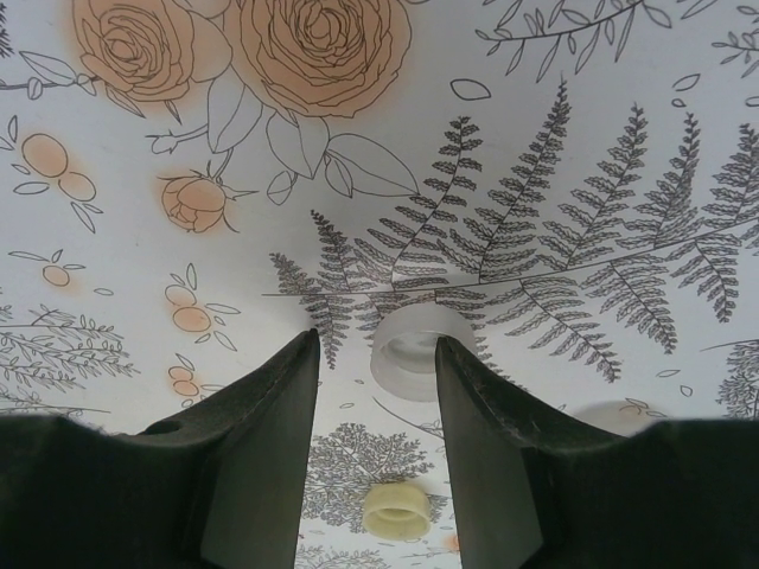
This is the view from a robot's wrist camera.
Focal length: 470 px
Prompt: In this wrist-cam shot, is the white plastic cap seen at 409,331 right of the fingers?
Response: Yes

